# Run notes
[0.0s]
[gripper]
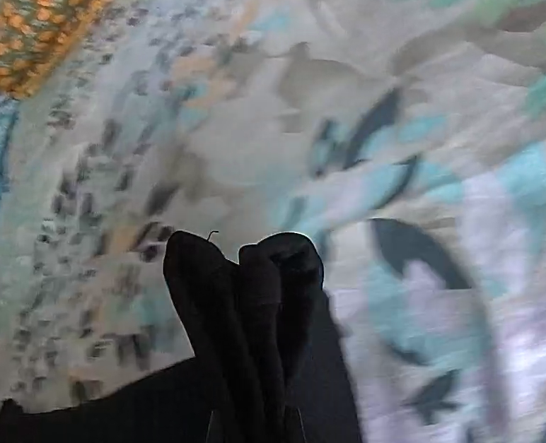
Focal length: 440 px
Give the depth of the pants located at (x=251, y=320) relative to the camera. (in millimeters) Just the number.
128
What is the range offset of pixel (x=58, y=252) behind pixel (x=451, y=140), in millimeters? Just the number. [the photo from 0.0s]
384
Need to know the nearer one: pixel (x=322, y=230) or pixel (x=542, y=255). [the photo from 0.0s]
pixel (x=542, y=255)
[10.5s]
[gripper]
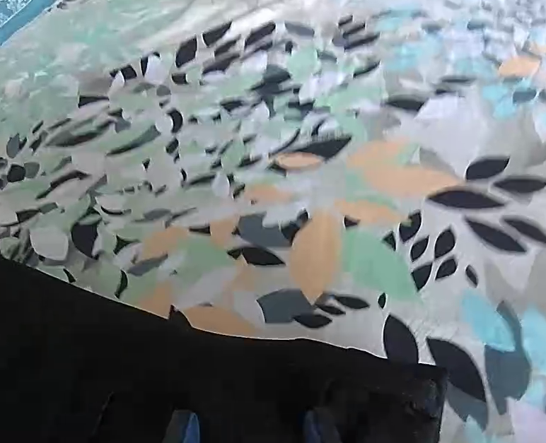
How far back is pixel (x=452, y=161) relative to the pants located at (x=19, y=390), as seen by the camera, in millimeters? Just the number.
112
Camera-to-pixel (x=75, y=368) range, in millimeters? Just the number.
152
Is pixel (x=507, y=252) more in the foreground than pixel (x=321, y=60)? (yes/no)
yes
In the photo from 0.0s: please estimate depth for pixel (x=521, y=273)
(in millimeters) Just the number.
153
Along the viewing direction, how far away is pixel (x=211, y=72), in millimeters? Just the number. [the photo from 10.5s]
403
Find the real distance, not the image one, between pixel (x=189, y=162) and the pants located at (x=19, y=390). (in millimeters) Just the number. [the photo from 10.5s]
201
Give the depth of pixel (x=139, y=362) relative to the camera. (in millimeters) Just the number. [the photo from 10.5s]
150
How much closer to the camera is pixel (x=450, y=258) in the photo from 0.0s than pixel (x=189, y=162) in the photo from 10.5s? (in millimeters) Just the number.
132
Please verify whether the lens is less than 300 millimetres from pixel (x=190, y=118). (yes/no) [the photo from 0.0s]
no
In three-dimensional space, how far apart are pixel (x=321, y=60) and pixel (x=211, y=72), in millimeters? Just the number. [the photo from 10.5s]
105
